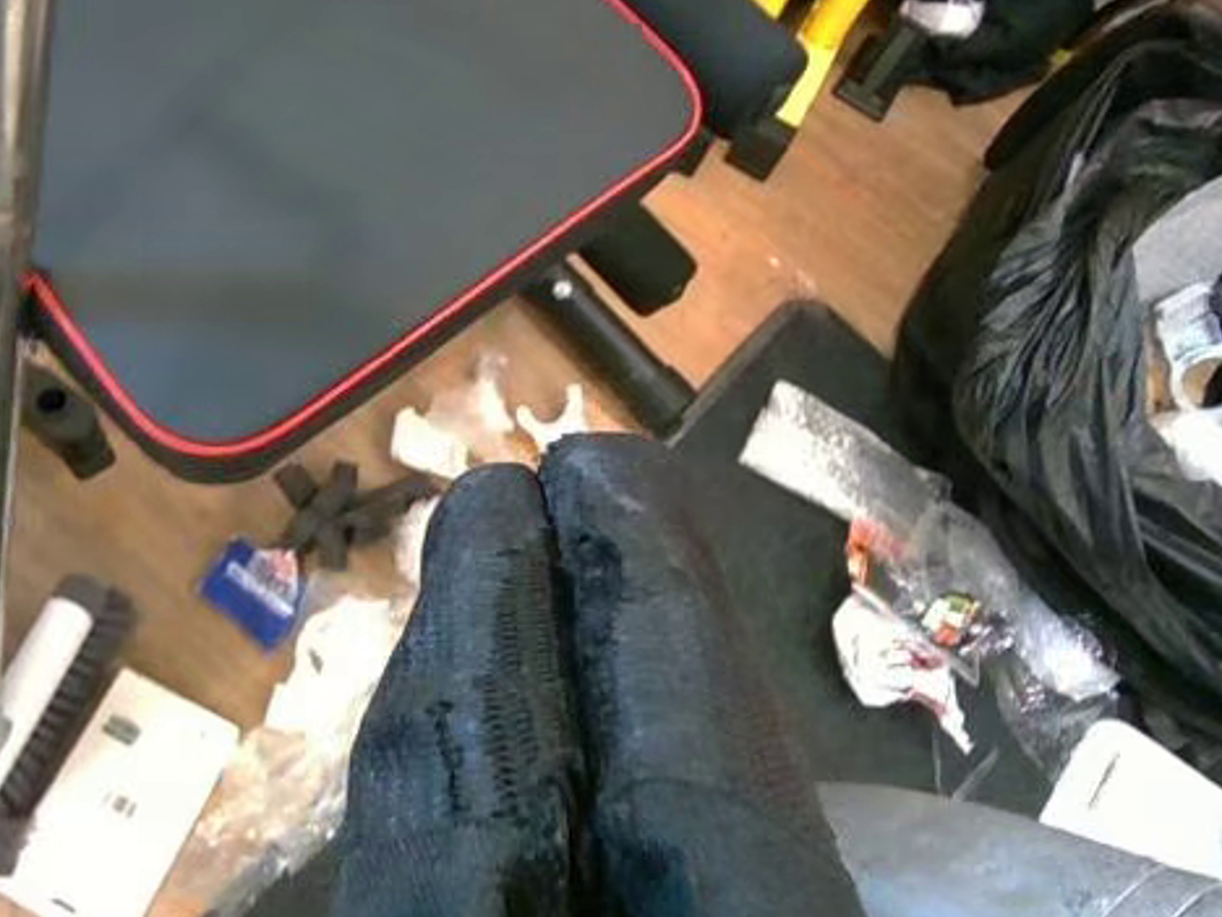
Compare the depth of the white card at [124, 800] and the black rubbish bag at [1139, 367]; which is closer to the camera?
white card

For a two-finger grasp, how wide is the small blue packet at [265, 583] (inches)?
2.6

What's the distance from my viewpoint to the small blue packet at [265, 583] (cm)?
71.6

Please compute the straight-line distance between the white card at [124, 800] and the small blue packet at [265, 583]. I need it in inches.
6.0

